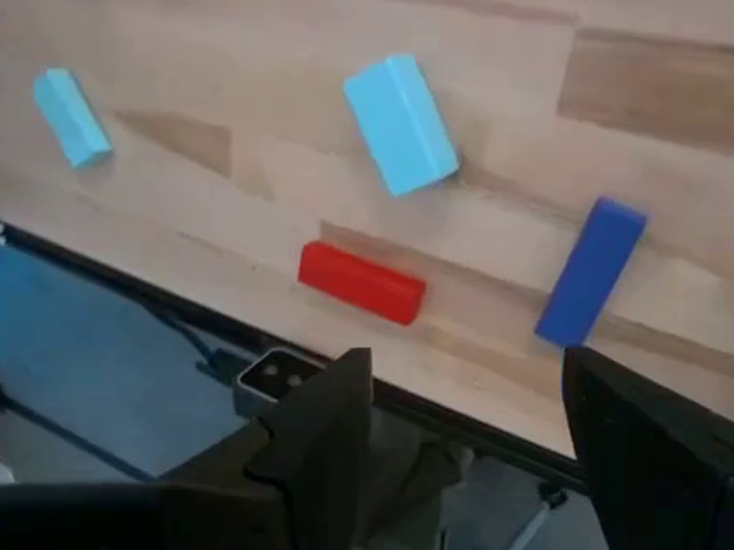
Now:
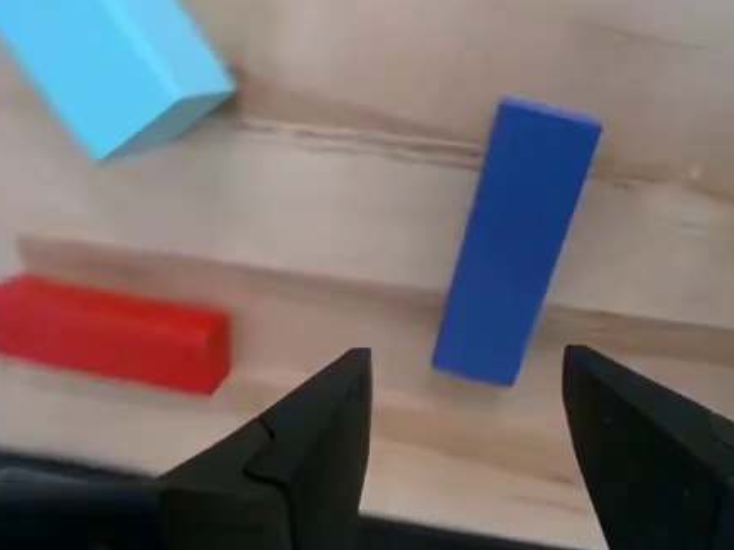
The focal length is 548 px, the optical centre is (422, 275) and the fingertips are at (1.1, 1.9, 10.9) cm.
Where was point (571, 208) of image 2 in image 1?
[624, 261]
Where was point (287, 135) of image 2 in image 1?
[480, 195]
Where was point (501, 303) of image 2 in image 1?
[579, 306]
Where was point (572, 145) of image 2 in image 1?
[630, 227]
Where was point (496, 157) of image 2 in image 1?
[590, 226]
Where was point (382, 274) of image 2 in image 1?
[517, 278]
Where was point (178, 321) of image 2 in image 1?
[399, 283]
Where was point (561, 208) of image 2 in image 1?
[618, 260]
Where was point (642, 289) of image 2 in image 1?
[663, 314]
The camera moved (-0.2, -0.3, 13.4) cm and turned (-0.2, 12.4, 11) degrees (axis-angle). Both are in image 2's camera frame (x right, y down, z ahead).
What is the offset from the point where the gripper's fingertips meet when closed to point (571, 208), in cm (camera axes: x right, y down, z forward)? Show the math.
In image 1: (624, 261)
Lens distortion: small
Corrected for the turn = (624, 261) rotated by (0.2, -12.4, -11) degrees = (492, 235)
Parallax in x = 492 - 571 = -79 px
Pixels from centre = 492 - 422 = 70 px
Depth = (focal length * move right - pixels from centre * move ahead) / parallax = (548 * (-0.2) - 70 * 13.4) / (-79) = (-109.6 - 938) / (-79) = -1047.6 / (-79) = 13.3 cm
Right of the camera = (x - centre x) * depth / focal length = (571 - 422) * 13.3 / 548 = 3.6 cm
Down from the camera = (y - centre y) * depth / focal length = (208 - 275) * 13.3 / 548 = -1.6 cm
Offset = (right, down, depth) - fingertips = (3.6, -1.6, 13.3) - (1.1, 1.9, 10.9) = (2.5, -3.5, 2.4) cm
Would the fingertips close on that exact spot? no
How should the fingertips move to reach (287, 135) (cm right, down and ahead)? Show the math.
In image 1: (480, 195)
Lens distortion: small
Corrected for the turn = (480, 195) rotated by (0.2, -12.4, -11) degrees = (345, 195)
Parallax in y = 195 - 135 = 60 px
Pixels from centre = 195 - 275 = -80 px
Depth = (focal length * move down - pixels from centre * move ahead) / parallax = (548 * (-0.3) - (-80) * 13.4) / 60 = (-164.4 - (-1072)) / 60 = 907.6 / 60 = 15.1 cm
Right of the camera = (x - centre x) * depth / focal length = (287 - 422) * 15.1 / 548 = -3.7 cm
Down from the camera = (y - centre y) * depth / focal length = (135 - 275) * 15.1 / 548 = -3.9 cm
Offset = (right, down, depth) - fingertips = (-3.7, -3.9, 15.1) - (1.1, 1.9, 10.9) = (-4.8, -5.8, 4.2) cm
Would the fingertips close on that exact spot? no
